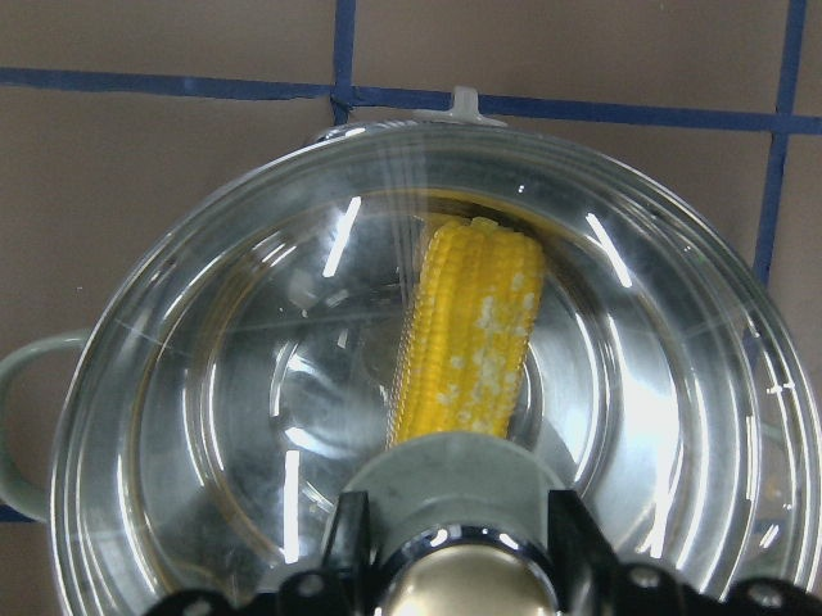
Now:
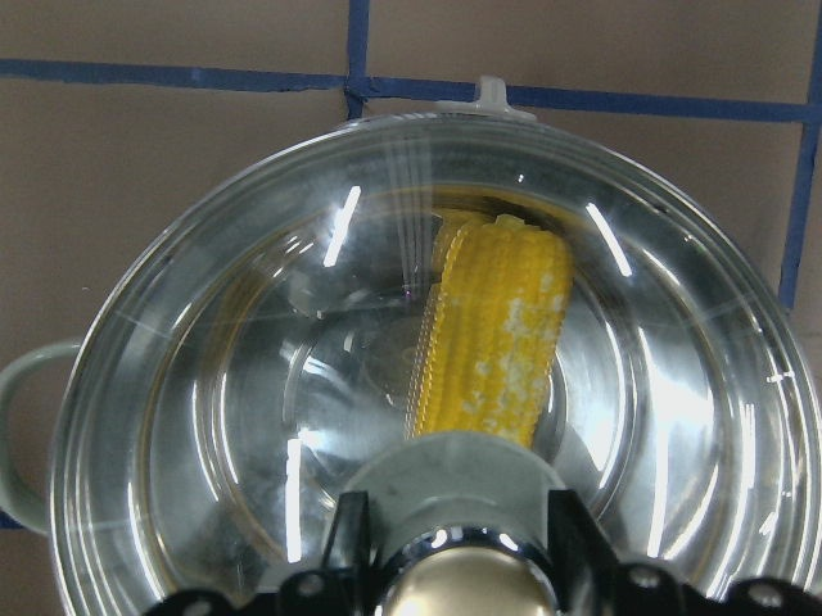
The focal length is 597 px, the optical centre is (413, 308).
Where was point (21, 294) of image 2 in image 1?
[18, 293]
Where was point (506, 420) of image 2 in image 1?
[480, 412]
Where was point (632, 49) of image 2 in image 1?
[607, 60]
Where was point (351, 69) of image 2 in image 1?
[337, 79]
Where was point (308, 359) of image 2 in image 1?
[294, 356]
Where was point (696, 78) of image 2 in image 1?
[669, 89]
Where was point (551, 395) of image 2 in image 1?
[528, 391]
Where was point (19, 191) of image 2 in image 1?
[18, 194]
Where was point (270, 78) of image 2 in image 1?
[259, 87]
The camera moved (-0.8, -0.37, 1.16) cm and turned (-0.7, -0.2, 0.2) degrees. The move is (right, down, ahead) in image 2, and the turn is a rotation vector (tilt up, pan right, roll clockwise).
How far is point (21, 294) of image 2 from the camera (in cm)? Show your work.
Same point in image 1: (18, 293)
Lens distortion: small
Without the rotation = (18, 293) rotated by (0.7, 0.2, -0.2) degrees = (21, 287)
Parallax in y = 287 - 294 = -7 px, too small to triangulate
Depth ~ 30.7 cm
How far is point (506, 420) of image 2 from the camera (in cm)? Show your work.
Same point in image 1: (480, 412)
Lens distortion: small
Without the rotation = (480, 412) rotated by (0.7, 0.2, -0.2) degrees = (482, 404)
Parallax in x = 482 - 506 = -24 px
Pixels from centre = 482 - 413 = 69 px
Depth = (focal length * move right - pixels from centre * move ahead) / parallax = (597 * (-0.8) - 69 * 1.16) / (-24) = (-477.6 - 80.04) / (-24) = -557.64 / (-24) = 23.2 cm
